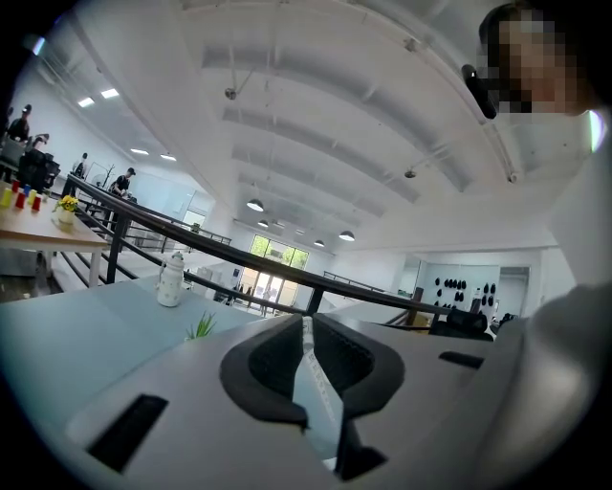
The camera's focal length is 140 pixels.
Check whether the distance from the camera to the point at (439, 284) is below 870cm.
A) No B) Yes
B
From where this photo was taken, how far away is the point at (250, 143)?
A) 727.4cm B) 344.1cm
B
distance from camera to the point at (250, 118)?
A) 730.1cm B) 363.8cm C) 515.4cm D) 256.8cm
D
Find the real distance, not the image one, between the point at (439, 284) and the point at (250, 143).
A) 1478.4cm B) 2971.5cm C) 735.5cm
C
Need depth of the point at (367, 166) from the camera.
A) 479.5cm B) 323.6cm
B
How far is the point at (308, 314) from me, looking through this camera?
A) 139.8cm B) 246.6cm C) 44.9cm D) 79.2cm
D
